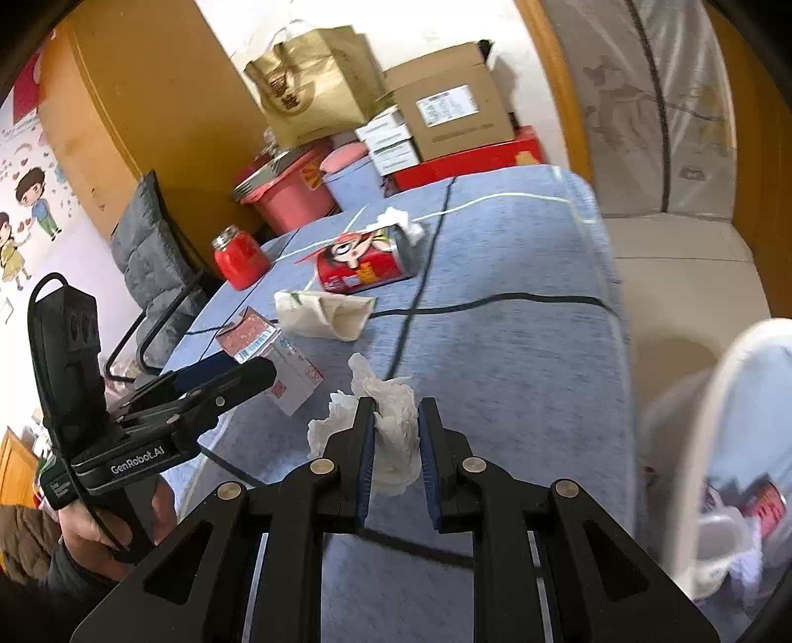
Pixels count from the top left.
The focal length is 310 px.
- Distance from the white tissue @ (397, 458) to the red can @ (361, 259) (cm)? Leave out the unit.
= 19.2
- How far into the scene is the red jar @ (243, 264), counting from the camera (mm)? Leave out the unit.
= 462
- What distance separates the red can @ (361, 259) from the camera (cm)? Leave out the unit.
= 26.4
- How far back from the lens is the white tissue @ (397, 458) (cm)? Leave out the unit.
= 11.1
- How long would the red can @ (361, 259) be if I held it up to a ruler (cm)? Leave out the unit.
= 9.3
